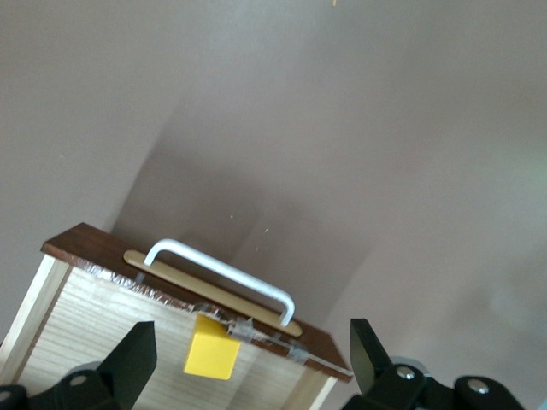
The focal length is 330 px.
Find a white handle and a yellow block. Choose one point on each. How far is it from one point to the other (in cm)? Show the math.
White handle: pixel (181, 249), depth ~ 32.9 cm
Yellow block: pixel (214, 350), depth ~ 33.2 cm
Gap across the image ~ 10.7 cm
Depth gap = 33.2 - 32.9 = 0.3 cm
Distance = sqrt(gap across the image**2 + depth gap**2) = sqrt(10.7**2 + 0.3**2) = 10.7 cm
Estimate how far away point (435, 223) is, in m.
0.51
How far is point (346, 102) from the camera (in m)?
0.45
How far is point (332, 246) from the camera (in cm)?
49.9
